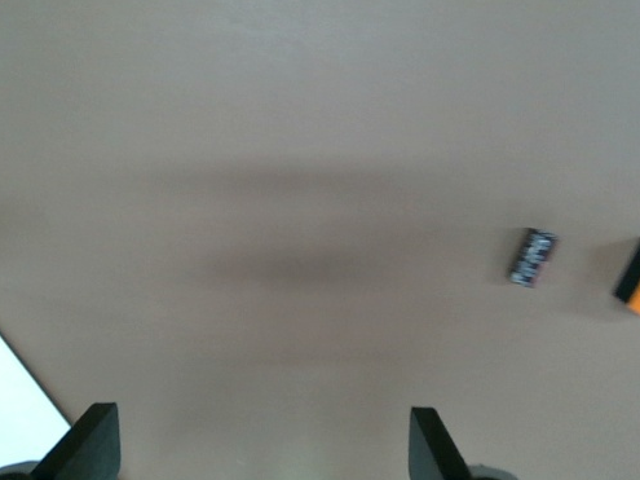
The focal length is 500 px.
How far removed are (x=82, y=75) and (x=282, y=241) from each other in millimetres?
263

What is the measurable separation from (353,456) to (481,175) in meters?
0.383

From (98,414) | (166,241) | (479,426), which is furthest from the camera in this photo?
(479,426)

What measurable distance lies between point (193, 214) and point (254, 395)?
23.5cm

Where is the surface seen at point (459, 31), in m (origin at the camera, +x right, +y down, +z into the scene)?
(0.137, -0.205, 0.493)

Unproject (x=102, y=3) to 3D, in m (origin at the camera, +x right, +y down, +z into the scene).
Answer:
(-0.208, -0.227, 0.468)

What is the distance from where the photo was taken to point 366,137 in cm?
52.0

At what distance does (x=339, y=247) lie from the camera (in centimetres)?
55.4

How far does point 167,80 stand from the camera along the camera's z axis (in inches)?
19.38

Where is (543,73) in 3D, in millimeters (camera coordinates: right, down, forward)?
(225, -168, 509)

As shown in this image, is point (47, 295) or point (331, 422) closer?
point (47, 295)

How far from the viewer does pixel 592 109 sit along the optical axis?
0.522 m

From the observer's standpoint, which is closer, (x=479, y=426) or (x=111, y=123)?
(x=111, y=123)

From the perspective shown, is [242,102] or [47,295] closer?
[242,102]

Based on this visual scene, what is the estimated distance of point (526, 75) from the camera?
0.509 m

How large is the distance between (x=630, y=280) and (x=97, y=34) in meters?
0.623

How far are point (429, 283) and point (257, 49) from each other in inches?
12.30

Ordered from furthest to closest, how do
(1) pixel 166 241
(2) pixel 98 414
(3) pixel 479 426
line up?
(3) pixel 479 426
(1) pixel 166 241
(2) pixel 98 414

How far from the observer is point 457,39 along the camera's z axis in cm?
49.5

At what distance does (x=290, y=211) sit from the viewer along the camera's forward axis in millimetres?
539

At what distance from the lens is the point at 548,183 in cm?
54.4

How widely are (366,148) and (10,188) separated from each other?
378 mm

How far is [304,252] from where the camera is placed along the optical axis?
55.5cm
